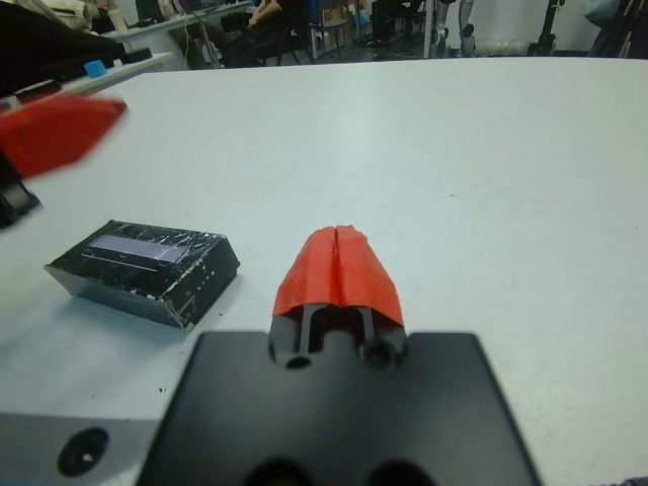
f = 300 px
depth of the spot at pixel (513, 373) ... 131 mm
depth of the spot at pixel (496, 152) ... 287 mm
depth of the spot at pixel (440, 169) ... 274 mm
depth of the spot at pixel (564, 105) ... 359 mm
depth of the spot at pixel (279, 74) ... 632 mm
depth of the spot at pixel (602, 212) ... 205 mm
